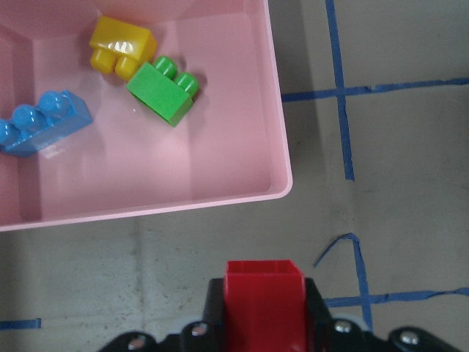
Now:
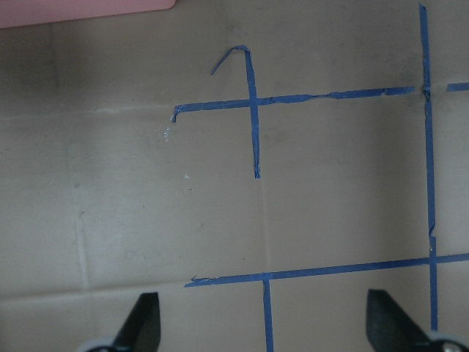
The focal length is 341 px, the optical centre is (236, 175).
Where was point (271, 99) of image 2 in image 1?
[386, 296]
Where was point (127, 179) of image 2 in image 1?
out of view
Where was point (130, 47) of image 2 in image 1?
[221, 236]
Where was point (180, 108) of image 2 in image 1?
hidden
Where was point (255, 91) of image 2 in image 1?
[366, 286]
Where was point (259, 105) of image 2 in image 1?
[373, 304]
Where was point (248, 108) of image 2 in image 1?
[359, 307]
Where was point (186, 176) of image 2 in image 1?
out of view
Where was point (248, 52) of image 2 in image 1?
[357, 242]
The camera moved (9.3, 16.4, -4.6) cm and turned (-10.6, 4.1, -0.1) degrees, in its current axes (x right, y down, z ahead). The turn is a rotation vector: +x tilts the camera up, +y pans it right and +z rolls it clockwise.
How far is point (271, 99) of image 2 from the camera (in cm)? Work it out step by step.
In image 1: (386, 296)
Lens distortion: small
With the camera's turn undone = (386, 296) rotated by (10.6, -4.1, 0.1) degrees = (352, 227)
Disparity in y = 227 - 99 = 128 px
Pixels from centre = 227 - 175 = 52 px
Depth = (focal length · move down - pixels from centre · move ahead) / disparity = (341 · 16.4 - 52 · (-4.6)) / 128 = (5592.4 - (-239.2)) / 128 = 5831.6 / 128 = 45.6 cm
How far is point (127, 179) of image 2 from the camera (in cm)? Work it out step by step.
In image 1: out of view, so can't triangulate
Depth by eye ≈ 46.0 cm
